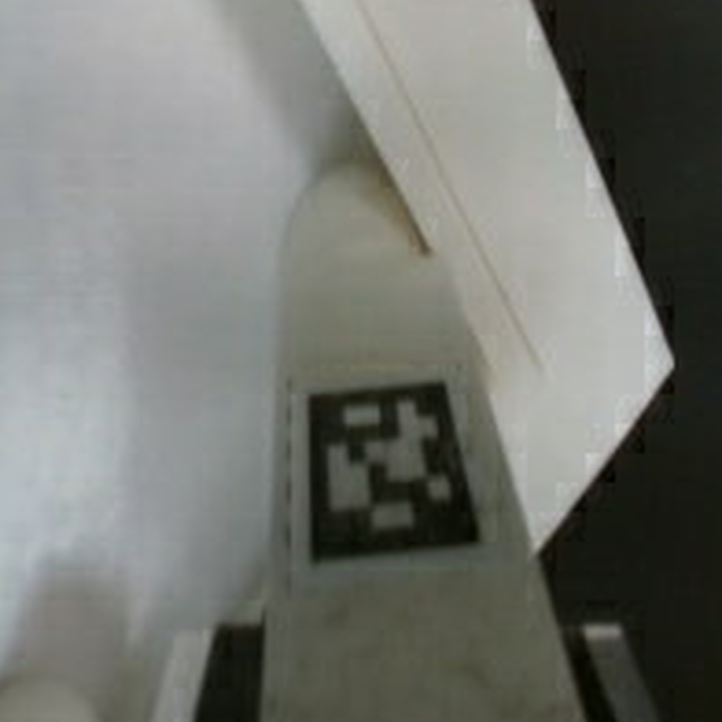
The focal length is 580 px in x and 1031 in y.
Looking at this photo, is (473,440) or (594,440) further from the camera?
(594,440)

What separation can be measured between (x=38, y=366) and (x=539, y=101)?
112 mm

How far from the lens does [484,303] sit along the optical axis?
0.11 meters

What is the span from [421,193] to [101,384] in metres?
0.08

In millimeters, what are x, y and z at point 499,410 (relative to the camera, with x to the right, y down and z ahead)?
(28, 6, 117)

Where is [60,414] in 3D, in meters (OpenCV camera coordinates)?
(-0.070, 0.007, 0.137)

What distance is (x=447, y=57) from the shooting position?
3.81 inches

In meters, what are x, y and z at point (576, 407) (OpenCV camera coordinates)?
(0.044, 0.005, 0.120)

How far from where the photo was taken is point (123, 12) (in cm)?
11.4

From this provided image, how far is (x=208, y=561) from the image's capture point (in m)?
0.15

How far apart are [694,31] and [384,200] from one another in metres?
0.07

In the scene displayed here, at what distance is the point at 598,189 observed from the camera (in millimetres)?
106

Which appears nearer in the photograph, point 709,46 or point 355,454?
point 355,454

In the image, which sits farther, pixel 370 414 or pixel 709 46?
pixel 709 46

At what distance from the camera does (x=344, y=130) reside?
0.12m

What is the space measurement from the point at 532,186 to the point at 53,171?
3.80 inches

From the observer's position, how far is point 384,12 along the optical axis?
0.09m

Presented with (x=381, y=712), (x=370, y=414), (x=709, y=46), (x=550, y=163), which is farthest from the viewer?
(x=709, y=46)

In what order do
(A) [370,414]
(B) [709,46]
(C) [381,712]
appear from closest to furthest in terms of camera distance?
(C) [381,712]
(A) [370,414]
(B) [709,46]

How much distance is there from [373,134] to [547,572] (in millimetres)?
102

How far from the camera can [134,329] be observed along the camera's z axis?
0.435 feet

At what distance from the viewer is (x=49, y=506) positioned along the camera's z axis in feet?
0.47

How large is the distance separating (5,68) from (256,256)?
0.05 metres
